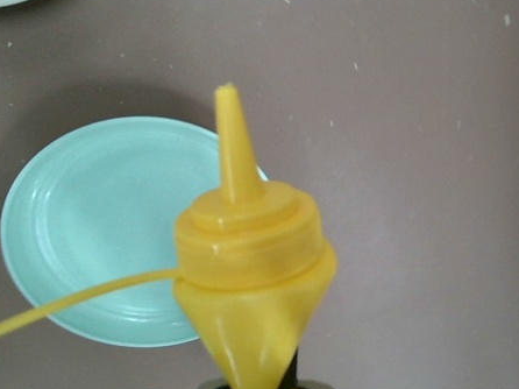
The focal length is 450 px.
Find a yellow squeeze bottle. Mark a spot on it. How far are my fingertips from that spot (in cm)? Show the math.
Where the fingertips would meet: pixel (275, 362), depth ≈ 16.4 cm
Yellow squeeze bottle: pixel (257, 261), depth ≈ 11.6 cm
Ahead = object depth − fingertip depth = 11.6 − 16.4 = -4.8 cm
Right of the fingertips ≈ -0.1 cm
Down from the fingertips ≈ -4.4 cm
Total distance = √(ahead² + right² + down²) = √((-4.8)² + (-0.1)² + (-4.4)²) = 6.5 cm
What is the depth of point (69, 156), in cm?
30.1
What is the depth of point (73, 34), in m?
0.28
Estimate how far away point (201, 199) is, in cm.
12.7
